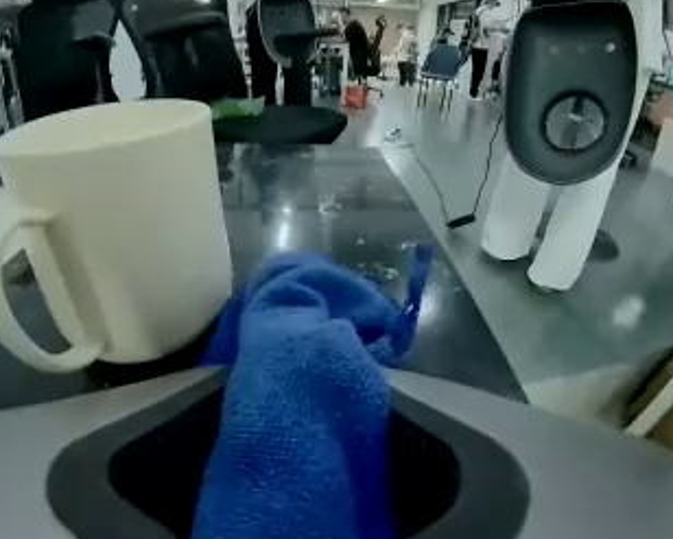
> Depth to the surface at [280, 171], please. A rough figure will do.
306 millimeters
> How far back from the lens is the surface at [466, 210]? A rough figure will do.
1533 millimeters
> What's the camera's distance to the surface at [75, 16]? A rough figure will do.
855 millimeters
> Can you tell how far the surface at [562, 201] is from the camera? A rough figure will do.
899 millimeters
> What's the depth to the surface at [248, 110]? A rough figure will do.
962 millimeters
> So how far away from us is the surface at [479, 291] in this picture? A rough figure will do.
1070 millimeters
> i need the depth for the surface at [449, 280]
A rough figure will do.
194 millimeters
